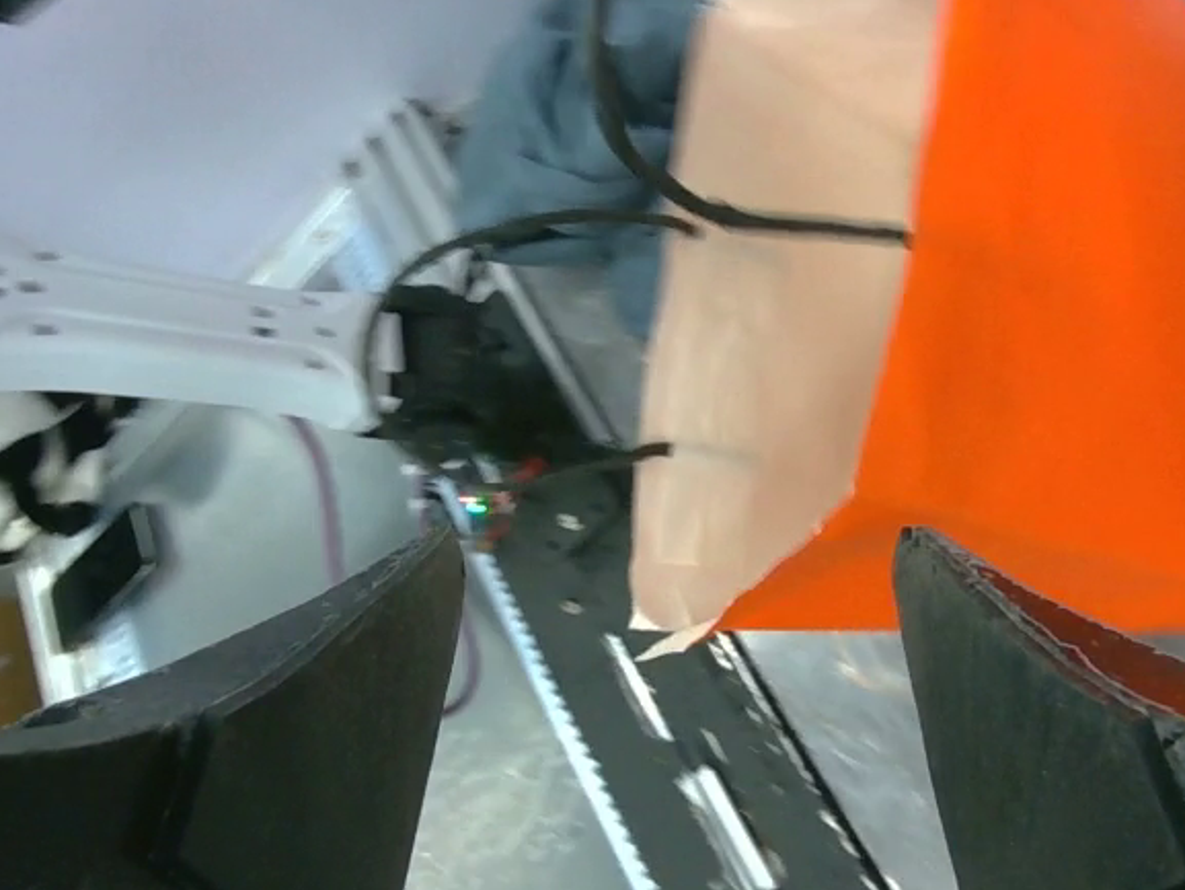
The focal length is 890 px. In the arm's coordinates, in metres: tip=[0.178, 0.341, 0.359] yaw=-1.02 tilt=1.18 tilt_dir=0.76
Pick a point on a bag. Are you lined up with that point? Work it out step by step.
Bag: at (1044, 389)
Where the gripper would land if it went straight down: (990, 628)
Gap right in the picture ≈ 0.052 m
Gap up in the picture ≈ 0.051 m
Picture right, in the arm's axes = (cos(yaw), sin(yaw)) = (cos(-1.02), sin(-1.02)) = (0.523, -0.852)
Picture up, in the arm's axes = (-sin(yaw), cos(yaw)) = (0.852, 0.523)
Move = gap right × picture right + gap up × picture up = 0.052 × (0.523, -0.852) + 0.051 × (0.852, 0.523) = (0.071, -0.018) m
New position = tip + move = (0.178, 0.341) + (0.071, -0.018) = (0.249, 0.323) m
Length of the move = √(0.071² + (-0.018)²) = 0.073 m
Lined up (within 0.02 m)? 0.073 ≥ 0.02, so no
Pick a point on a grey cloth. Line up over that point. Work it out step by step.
Grey cloth: at (534, 163)
Where the gripper would land if it went straight down: (990, 628)
Gap right in the picture ≈ -0.219 m
Gap up in the picture ≈ 0.266 m
Picture right, in the arm's axes = (cos(yaw), sin(yaw)) = (cos(-1.02), sin(-1.02)) = (0.523, -0.852)
Picture up, in the arm's axes = (-sin(yaw), cos(yaw)) = (0.852, 0.523)
Move = gap right × picture right + gap up × picture up = -0.219 × (0.523, -0.852) + 0.266 × (0.852, 0.523) = (0.112, 0.326) m
New position = tip + move = (0.178, 0.341) + (0.112, 0.326) = (0.290, 0.667) m
Length of the move = √(0.112² + 0.326²) = 0.345 m
Lined up to begin with (within 0.02 m)? 0.345 ≥ 0.02, so no
